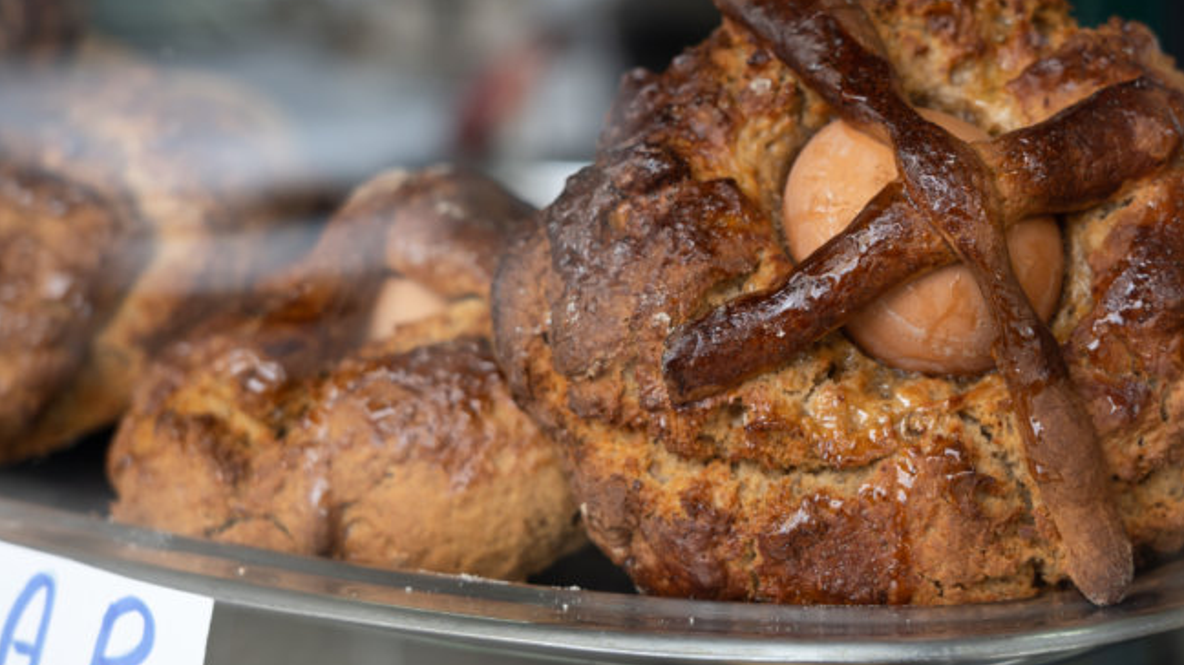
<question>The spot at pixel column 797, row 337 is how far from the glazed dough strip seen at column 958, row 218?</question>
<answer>3.5 cm</answer>
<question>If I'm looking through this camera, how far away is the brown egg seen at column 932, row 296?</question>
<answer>38.0 cm</answer>
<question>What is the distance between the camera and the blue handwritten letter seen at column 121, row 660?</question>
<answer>40.6 cm</answer>
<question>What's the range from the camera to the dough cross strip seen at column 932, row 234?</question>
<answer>36.9 cm</answer>
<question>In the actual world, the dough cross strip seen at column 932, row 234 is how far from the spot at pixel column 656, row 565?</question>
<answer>8.1 cm</answer>
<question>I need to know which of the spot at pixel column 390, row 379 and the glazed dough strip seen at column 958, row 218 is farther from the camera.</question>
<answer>The spot at pixel column 390, row 379</answer>
